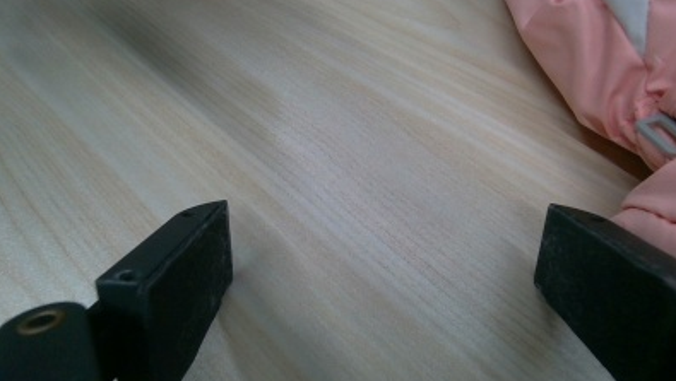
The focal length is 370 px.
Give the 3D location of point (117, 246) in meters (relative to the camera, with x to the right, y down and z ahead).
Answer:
(-0.064, 0.016, 0.108)

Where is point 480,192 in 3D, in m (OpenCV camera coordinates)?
(0.044, 0.001, 0.113)

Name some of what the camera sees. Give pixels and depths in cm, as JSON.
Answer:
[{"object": "pink glove", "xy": [644, 91], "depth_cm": 9.4}]

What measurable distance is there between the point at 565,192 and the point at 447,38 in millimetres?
75

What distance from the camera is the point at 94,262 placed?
0.106 metres

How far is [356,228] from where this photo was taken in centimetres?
10.8

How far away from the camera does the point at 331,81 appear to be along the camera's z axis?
5.38 inches

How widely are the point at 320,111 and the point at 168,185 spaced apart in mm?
55

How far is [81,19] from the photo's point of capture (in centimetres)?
15.8

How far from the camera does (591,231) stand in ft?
0.238

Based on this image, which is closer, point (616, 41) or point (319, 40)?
point (616, 41)

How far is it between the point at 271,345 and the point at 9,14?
0.181 metres

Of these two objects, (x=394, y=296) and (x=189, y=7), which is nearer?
(x=394, y=296)

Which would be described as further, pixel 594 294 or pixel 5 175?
pixel 5 175

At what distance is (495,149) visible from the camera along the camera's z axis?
120mm

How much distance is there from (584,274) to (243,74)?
0.124 metres

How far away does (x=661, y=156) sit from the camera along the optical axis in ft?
0.293

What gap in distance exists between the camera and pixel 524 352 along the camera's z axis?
91 millimetres
